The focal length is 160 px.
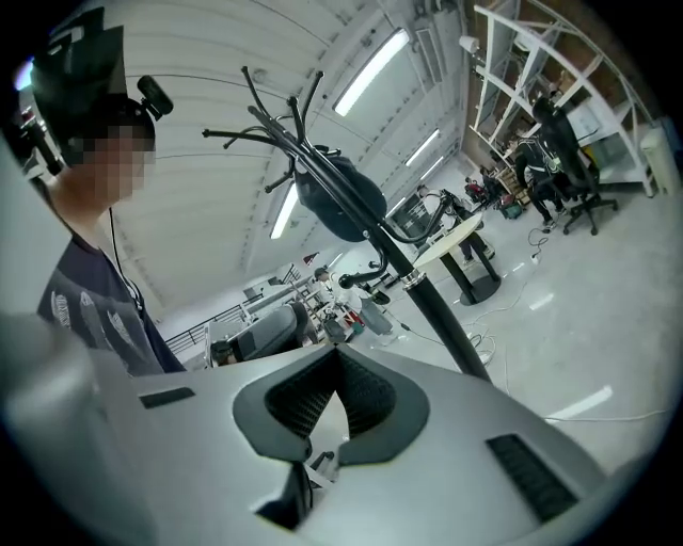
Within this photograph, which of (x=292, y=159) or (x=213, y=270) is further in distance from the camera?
(x=213, y=270)

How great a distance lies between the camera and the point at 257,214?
91.04 inches

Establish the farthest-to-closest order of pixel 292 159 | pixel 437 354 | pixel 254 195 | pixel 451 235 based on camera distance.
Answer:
pixel 254 195 → pixel 451 235 → pixel 437 354 → pixel 292 159

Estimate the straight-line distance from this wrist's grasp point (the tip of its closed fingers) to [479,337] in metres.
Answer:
1.544

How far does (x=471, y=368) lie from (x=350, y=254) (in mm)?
5455

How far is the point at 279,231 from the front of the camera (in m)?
2.636

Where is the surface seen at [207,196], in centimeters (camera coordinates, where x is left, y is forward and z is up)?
(158.2, 151.8, 88.9)

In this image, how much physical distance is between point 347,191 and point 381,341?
267.9cm

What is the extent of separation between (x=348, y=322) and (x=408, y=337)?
1.718 meters

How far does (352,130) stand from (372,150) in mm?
761

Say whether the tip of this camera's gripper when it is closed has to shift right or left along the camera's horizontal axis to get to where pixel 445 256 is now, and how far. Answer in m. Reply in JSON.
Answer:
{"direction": "right", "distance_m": 1.176}

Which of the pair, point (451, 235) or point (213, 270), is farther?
point (213, 270)

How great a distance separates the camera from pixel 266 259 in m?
3.786

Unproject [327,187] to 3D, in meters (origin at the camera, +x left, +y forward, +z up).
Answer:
(0.024, 0.298, 0.166)

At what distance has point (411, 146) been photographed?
3.387 meters

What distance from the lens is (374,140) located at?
98.09 inches

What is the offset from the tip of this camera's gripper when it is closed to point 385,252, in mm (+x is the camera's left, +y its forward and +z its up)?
(-88, 167, 85)

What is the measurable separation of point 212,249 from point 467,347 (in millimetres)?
3147

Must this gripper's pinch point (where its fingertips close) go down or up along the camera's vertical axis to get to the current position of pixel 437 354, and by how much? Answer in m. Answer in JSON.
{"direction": "down", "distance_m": 0.779}

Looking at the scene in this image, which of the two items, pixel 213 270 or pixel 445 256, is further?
pixel 213 270

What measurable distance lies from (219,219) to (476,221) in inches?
120.46

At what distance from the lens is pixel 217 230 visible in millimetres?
2057

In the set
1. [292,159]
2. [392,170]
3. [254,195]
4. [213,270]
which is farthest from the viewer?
[392,170]

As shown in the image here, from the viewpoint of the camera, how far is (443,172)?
486.1cm

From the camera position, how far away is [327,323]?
90.13 inches

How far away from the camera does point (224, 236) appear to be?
2.266m

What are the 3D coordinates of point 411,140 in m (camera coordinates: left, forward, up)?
(-1.760, 3.108, 3.188)
